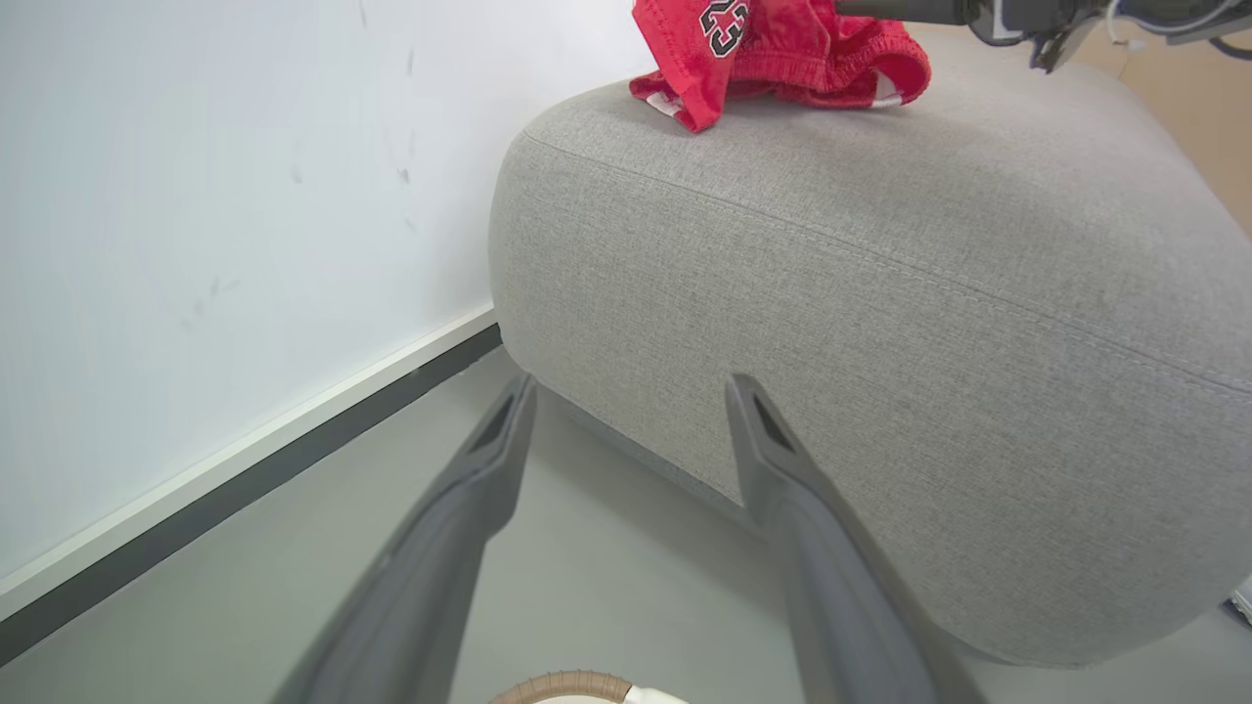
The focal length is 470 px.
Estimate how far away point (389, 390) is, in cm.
53.5
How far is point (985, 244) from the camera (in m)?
0.25
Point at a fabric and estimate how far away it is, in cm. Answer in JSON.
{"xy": [962, 260], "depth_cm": 24.6}
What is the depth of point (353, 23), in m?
0.36
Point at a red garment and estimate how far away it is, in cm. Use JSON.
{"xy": [737, 47], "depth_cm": 29.8}
